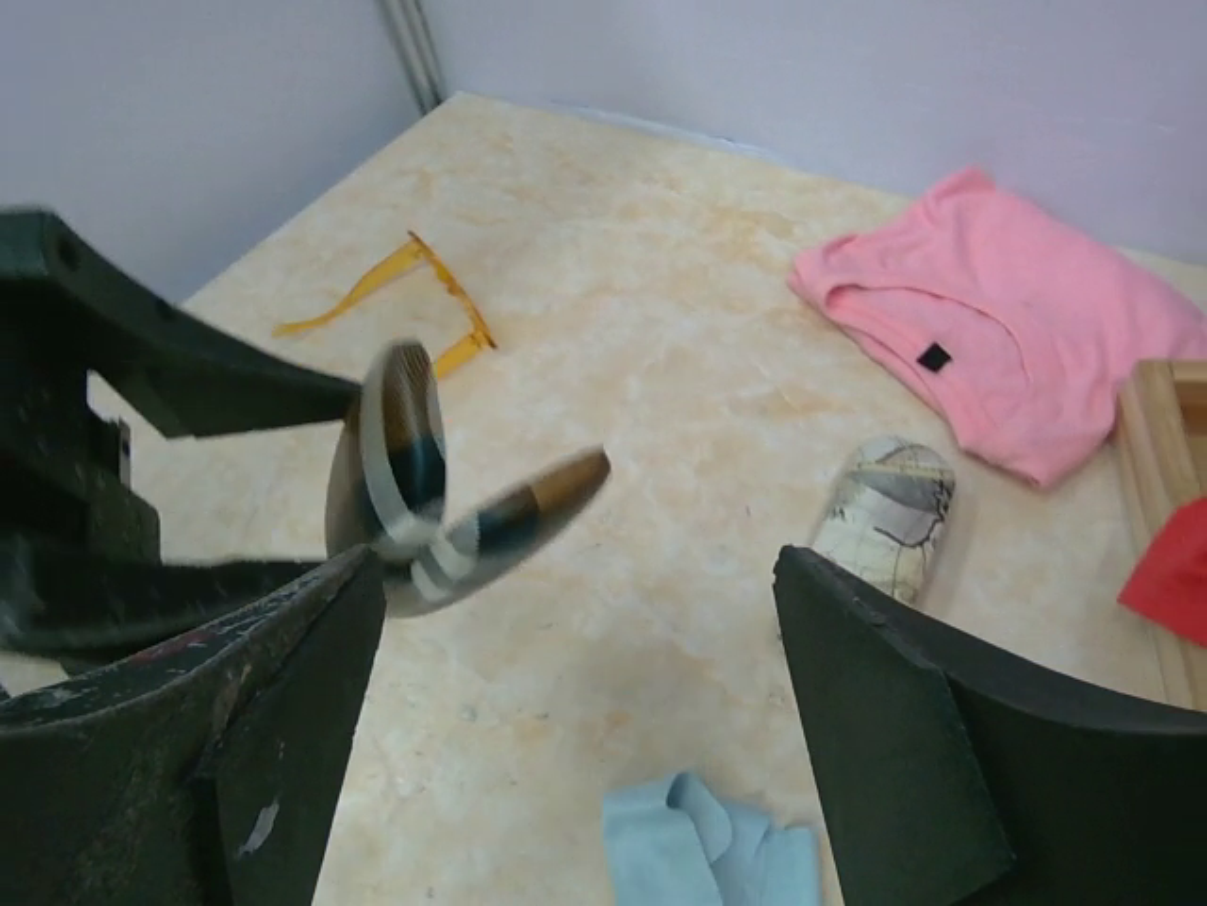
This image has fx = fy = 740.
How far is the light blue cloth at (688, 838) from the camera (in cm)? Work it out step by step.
Physical size ≈ 10.0 cm
Edges: (604, 838), (815, 838)
Size in the image = 815 − 604 = 211 px
Depth = focal length × physical size / size in the image = 740 × 10.0 / 211 = 35.1 cm
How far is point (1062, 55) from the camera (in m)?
0.492
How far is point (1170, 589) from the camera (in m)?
0.343
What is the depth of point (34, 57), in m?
0.596
